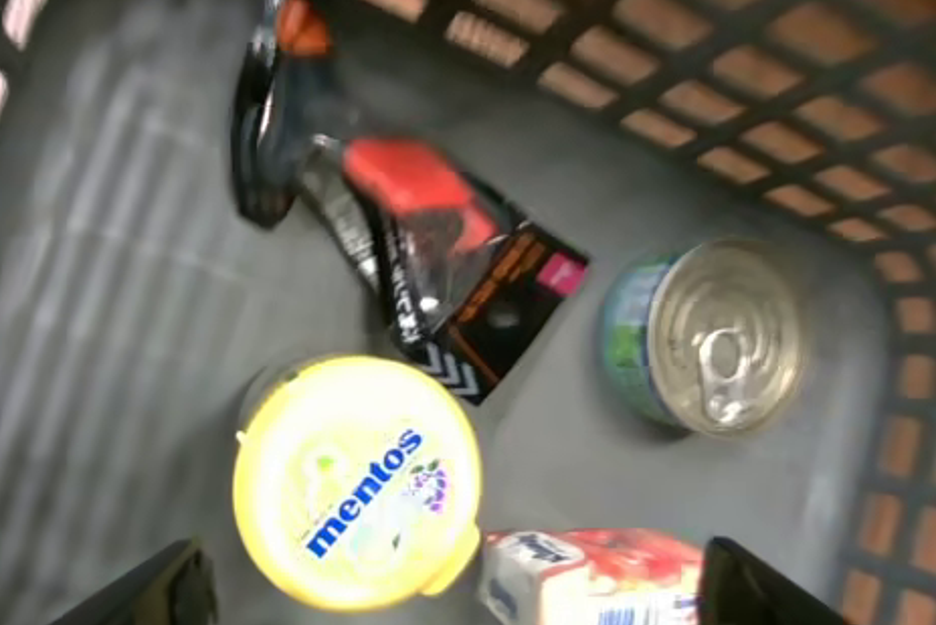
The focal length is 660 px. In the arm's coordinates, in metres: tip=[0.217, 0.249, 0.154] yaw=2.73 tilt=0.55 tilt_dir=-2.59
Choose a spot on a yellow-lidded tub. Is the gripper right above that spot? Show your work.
Yellow-lidded tub: pixel (358, 466)
Spot straight below the gripper: (390, 511)
Error right in the image ≈ -0.006 m
Error up in the image ≈ 0.009 m
Image right, in the arm's axes = (cos(yaw), sin(yaw)) = (cos(2.73), sin(2.73)) = (-0.916, 0.400)
Image up, in the arm's axes = (-sin(yaw), cos(yaw)) = (-0.400, -0.916)
Move = error right · image right + error up · image up = -0.006 · (-0.916, 0.400) + 0.009 · (-0.400, -0.916) = (0.002, -0.011) m
New position = tip + move = (0.217, 0.249) + (0.002, -0.011) = (0.219, 0.238) m
Length of the move = √(0.002² + (-0.011)²) = 0.011 m
Lined up (within 0.02 m)? 0.011 < 0.02, so yes
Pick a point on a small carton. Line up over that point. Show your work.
Small carton: pixel (587, 587)
Spot straight below the gripper: (390, 511)
Error right in the image ≈ 0.076 m
Error up in the image ≈ -0.044 m
Image right, in the arm's axes = (cos(yaw), sin(yaw)) = (cos(2.73), sin(2.73)) = (-0.916, 0.400)
Image up, in the arm's axes = (-sin(yaw), cos(yaw)) = (-0.400, -0.916)
Move = error right · image right + error up · image up = 0.076 · (-0.916, 0.400) + (-0.044) · (-0.400, -0.916) = (-0.052, 0.071) m
New position = tip + move = (0.217, 0.249) + (-0.052, 0.071) = (0.165, 0.320) m
Length of the move = √((-0.052)² + 0.071²) = 0.088 m
Lined up to begin with (within 0.02 m)? 0.088 ≥ 0.02, so no
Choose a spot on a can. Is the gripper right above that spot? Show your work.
Can: pixel (704, 344)
Spot straight below the gripper: (390, 511)
Error right in the image ≈ 0.136 m
Error up in the image ≈ 0.032 m
Image right, in the arm's axes = (cos(yaw), sin(yaw)) = (cos(2.73), sin(2.73)) = (-0.916, 0.400)
Image up, in the arm's axes = (-sin(yaw), cos(yaw)) = (-0.400, -0.916)
Move = error right · image right + error up · image up = 0.136 · (-0.916, 0.400) + 0.032 · (-0.400, -0.916) = (-0.137, 0.025) m
New position = tip + move = (0.217, 0.249) + (-0.137, 0.025) = (0.080, 0.274) m
Length of the move = √((-0.137)² + 0.025²) = 0.139 m
Lined up (within 0.02 m)? 0.139 ≥ 0.02, so no
